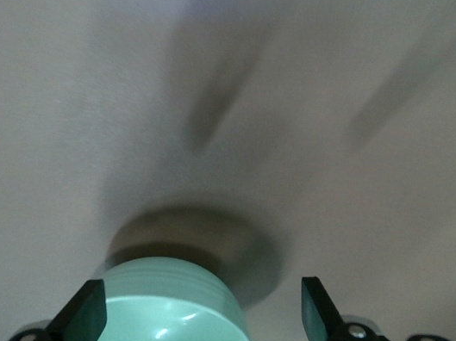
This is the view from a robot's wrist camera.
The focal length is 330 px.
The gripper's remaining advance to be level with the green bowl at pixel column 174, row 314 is 4.0 in.
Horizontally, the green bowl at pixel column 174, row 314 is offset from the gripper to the left.
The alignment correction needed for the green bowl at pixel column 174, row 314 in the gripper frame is 1.2 in to the left and 3.2 in down.
